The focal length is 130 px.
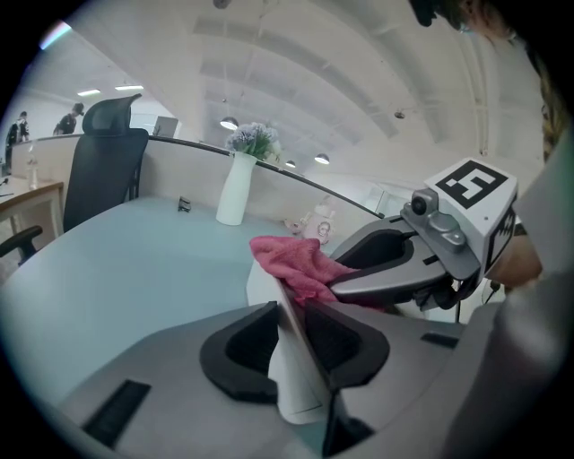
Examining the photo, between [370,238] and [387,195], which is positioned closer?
[370,238]

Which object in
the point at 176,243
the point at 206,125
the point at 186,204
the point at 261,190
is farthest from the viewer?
the point at 206,125

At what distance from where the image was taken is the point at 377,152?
11.078 feet

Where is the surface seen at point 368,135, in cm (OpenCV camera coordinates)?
(246.3, -292.3, 331.3)

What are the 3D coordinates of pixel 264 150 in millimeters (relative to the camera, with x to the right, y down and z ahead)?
(-76, -255, 390)

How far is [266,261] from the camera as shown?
12.5 cm

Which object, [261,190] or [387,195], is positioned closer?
[261,190]

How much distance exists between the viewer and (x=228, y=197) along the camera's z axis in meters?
0.409

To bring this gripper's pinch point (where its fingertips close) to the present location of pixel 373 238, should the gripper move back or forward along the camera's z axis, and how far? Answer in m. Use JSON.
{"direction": "forward", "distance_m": 0.021}

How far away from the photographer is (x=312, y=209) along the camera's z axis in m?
0.758

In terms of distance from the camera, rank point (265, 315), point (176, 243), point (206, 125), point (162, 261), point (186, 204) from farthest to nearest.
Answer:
point (206, 125), point (186, 204), point (176, 243), point (162, 261), point (265, 315)

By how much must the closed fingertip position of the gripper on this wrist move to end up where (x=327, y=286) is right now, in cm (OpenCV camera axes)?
(2.7, -0.4, 0.2)

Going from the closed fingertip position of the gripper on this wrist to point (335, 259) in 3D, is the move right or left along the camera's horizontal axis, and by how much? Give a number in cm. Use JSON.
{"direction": "right", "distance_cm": 4.2}

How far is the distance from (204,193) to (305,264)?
1.941ft

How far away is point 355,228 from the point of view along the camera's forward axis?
3.130 feet

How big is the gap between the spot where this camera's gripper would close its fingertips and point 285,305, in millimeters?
16

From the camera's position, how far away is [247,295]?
0.196m

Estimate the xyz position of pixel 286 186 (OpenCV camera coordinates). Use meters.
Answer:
(-0.008, -0.221, 0.654)

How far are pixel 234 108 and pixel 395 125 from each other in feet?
16.369

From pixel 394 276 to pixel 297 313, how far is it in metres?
0.086

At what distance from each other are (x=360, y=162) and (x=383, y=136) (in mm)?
1106

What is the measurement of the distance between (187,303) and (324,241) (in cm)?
50.6

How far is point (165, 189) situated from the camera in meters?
0.454

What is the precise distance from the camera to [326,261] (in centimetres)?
11.8

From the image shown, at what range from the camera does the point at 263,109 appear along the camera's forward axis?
350.6cm

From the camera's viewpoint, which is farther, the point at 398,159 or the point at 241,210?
the point at 398,159

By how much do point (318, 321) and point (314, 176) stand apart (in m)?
6.199
